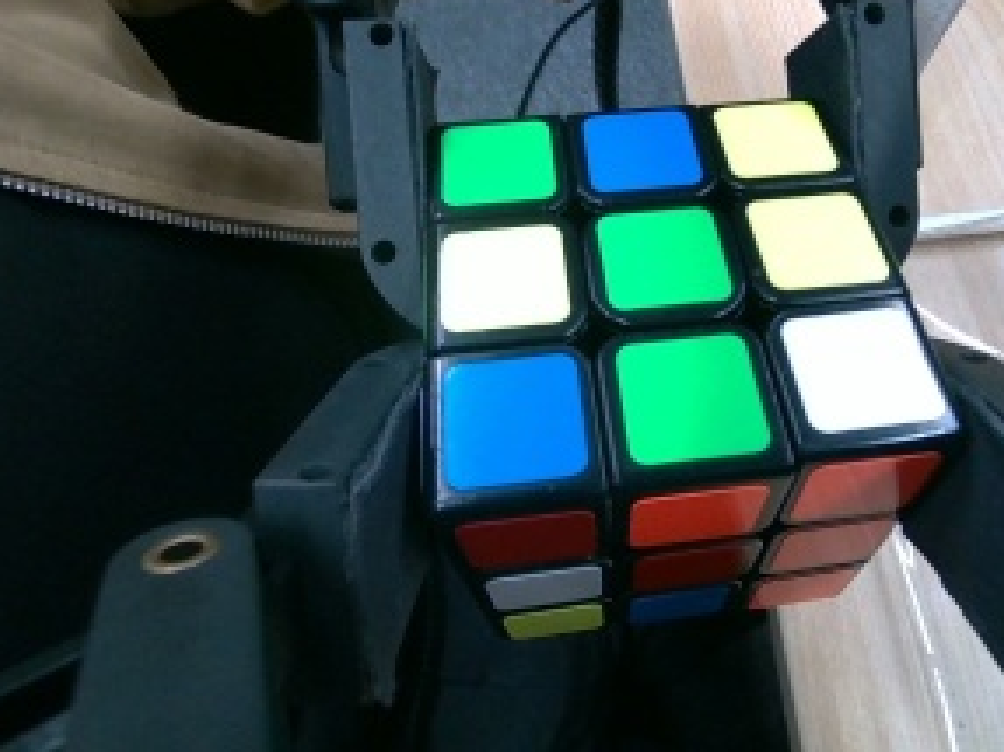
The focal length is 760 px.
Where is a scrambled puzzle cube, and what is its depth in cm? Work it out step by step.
Position in the image: (690, 428)
Edges: (427, 386), (926, 348)
Span in pixels = sqrt((926 - 427)**2 + (386 - 348)**2) = 500 px
Physical span ~ 5.3 cm
Distance = focal length * physical span / span in pixels = 760 * 5.3 / 500 = 8.1 cm
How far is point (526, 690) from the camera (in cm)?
25.6
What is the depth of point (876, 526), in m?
0.092
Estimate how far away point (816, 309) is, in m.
0.083
